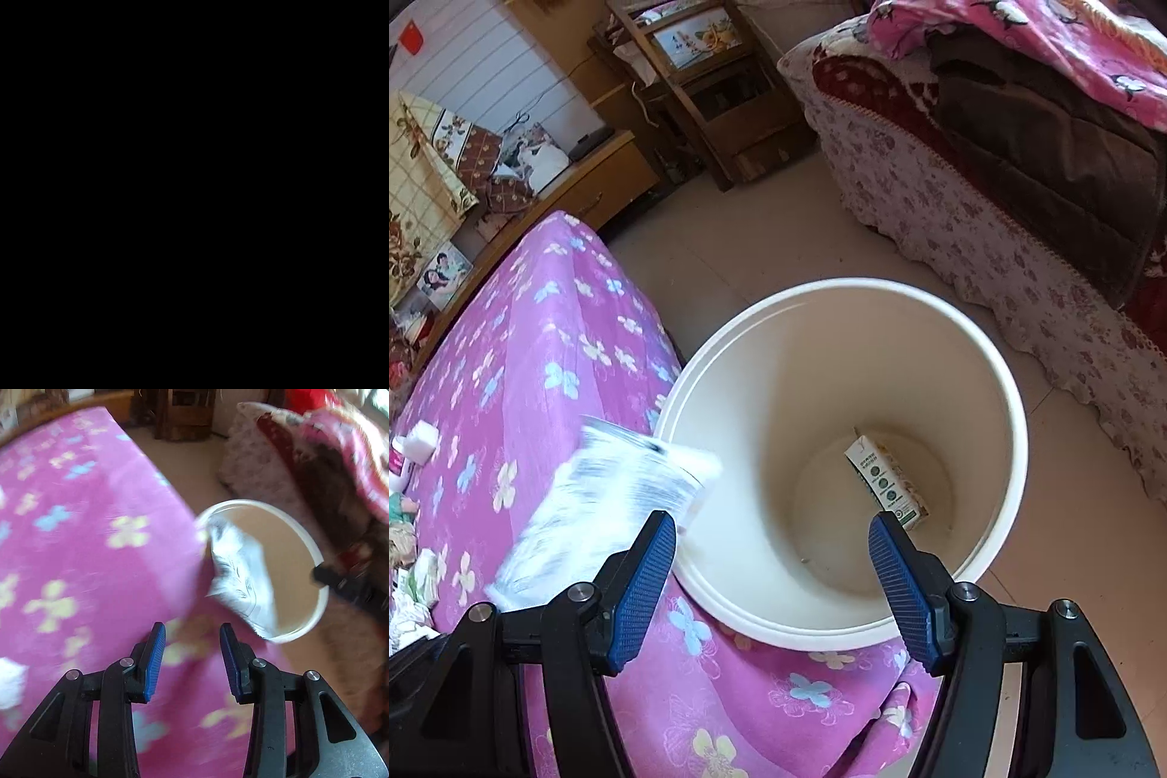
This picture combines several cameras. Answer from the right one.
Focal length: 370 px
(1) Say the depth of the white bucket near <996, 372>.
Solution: about 0.203 m
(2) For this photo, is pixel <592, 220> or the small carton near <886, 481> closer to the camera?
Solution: the small carton near <886, 481>
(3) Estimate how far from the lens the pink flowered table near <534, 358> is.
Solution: about 0.267 m
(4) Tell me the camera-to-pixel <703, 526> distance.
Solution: about 0.282 m
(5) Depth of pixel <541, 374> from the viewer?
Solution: about 0.250 m
